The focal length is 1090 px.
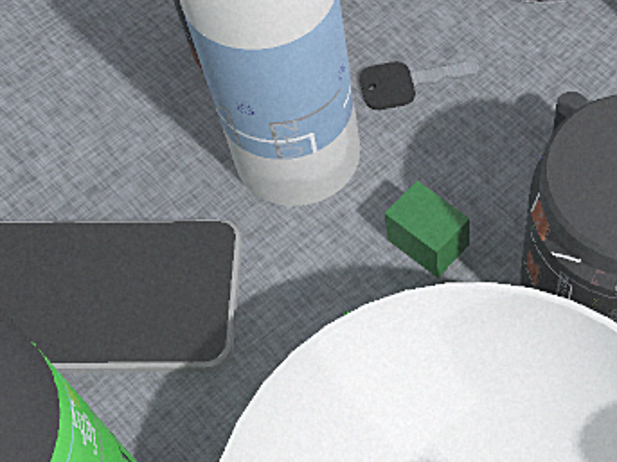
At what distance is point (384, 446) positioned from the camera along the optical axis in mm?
441

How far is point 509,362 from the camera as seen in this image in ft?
1.410

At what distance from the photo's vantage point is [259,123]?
460mm

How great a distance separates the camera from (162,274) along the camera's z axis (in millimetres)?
498

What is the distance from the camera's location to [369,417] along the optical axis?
43.7 cm
